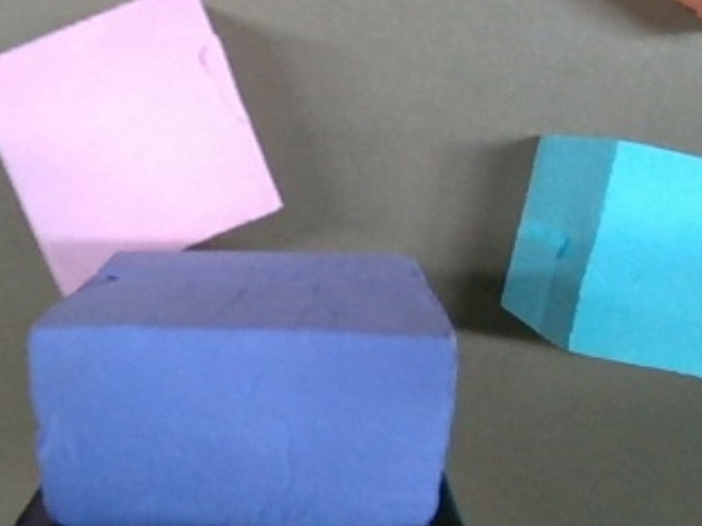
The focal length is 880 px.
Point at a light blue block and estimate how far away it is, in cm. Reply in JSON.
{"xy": [655, 255], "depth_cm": 23.1}
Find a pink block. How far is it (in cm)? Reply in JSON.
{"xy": [115, 120], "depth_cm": 21.5}
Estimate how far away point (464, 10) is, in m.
0.279
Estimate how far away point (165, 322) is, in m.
0.121
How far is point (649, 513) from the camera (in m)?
0.301
